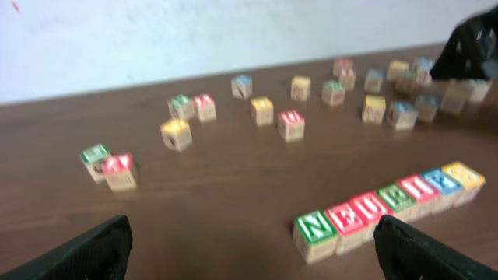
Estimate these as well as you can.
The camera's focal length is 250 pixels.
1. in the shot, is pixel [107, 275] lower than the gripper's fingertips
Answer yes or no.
yes
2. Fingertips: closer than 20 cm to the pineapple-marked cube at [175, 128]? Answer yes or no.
no
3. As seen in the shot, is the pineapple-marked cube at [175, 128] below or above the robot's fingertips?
above
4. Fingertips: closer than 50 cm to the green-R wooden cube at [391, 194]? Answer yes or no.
yes
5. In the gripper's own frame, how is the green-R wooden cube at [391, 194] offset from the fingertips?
right by 14.1 cm, down by 8.7 cm and forward by 13.2 cm
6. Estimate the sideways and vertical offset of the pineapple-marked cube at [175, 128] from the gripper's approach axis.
left by 10.7 cm and down by 7.0 cm
